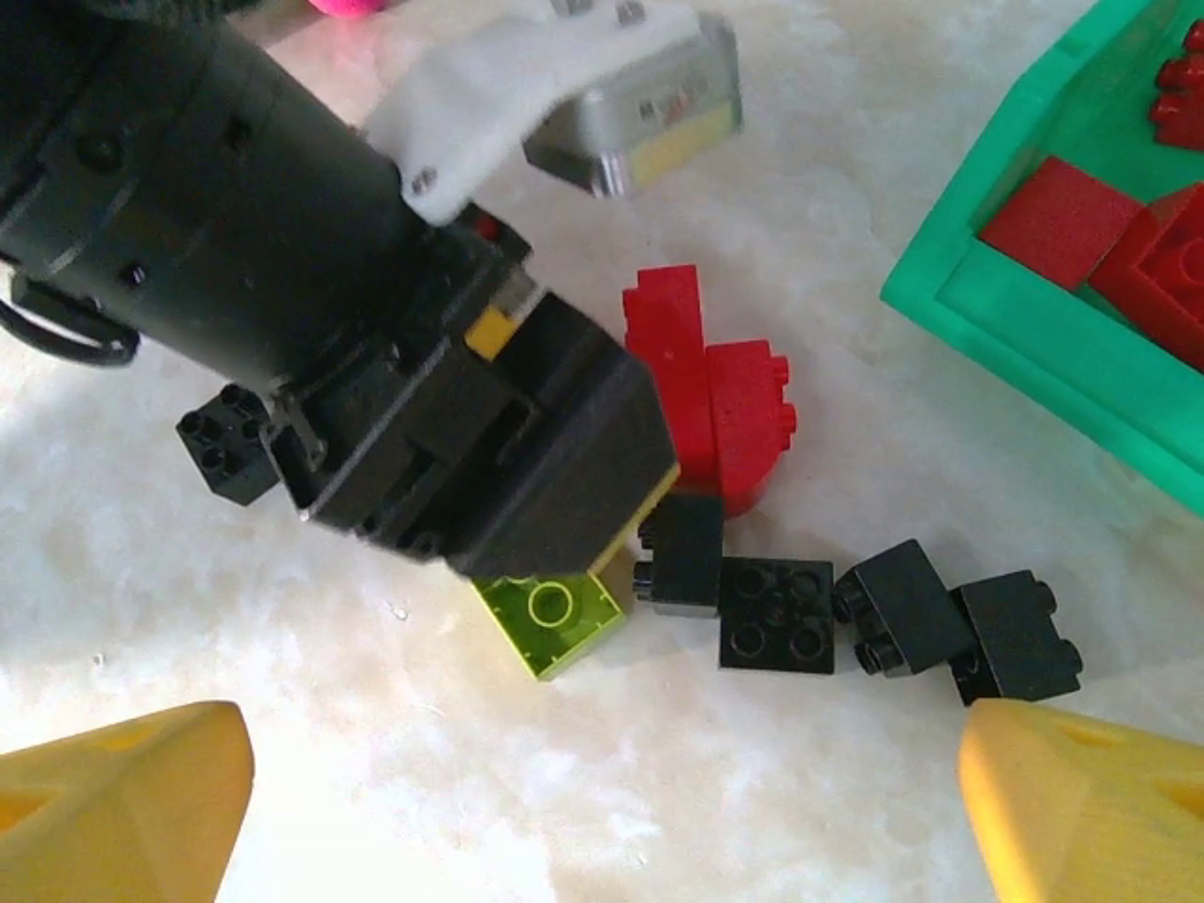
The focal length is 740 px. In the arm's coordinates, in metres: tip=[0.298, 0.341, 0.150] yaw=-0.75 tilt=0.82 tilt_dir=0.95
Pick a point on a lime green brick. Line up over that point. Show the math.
Lime green brick: at (554, 619)
Spot straight below the gripper: (666, 739)
Gap right in the image ~ -0.031 m
Gap up in the image ~ 0.034 m
Image right, in the arm's axes = (cos(yaw), sin(yaw)) = (cos(-0.75), sin(-0.75)) = (0.732, -0.682)
Image up, in the arm's axes = (-sin(yaw), cos(yaw)) = (0.682, 0.732)
Move = gap right * image right + gap up * image up = -0.031 * (0.732, -0.682) + 0.034 * (0.682, 0.732) = (0.000, 0.046) m
Target = tip + move = (0.298, 0.341) + (0.000, 0.046) = (0.298, 0.387) m
Length of the move = sqrt(0.000**2 + 0.046**2) = 0.046 m
Lined up already (within 0.02 m)? 0.046 >= 0.02, so no
